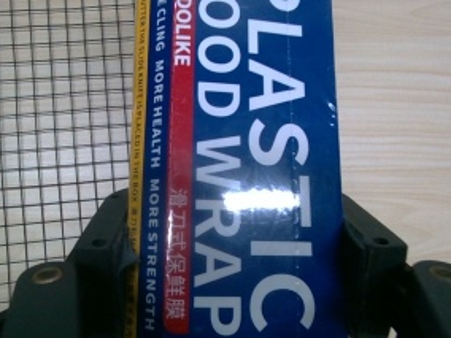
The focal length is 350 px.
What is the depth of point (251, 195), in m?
0.08
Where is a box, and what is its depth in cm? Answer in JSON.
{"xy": [237, 314], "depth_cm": 7.4}
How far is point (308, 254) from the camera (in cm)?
7.8
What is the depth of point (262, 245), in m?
0.08
